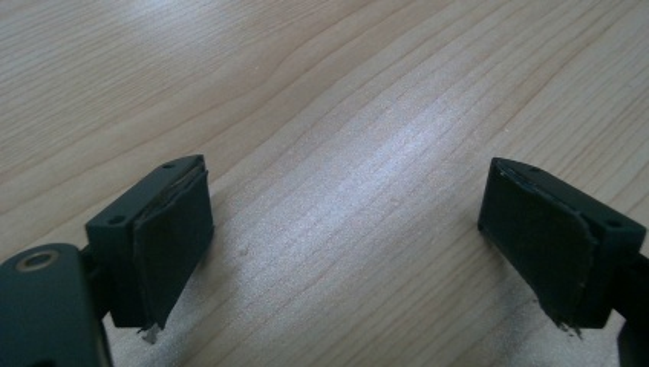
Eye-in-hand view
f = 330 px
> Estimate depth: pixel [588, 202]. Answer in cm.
6.1 cm
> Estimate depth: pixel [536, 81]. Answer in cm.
12.8 cm
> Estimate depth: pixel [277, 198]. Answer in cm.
10.6 cm
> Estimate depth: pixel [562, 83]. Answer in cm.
12.8 cm
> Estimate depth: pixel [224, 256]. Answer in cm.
9.9 cm
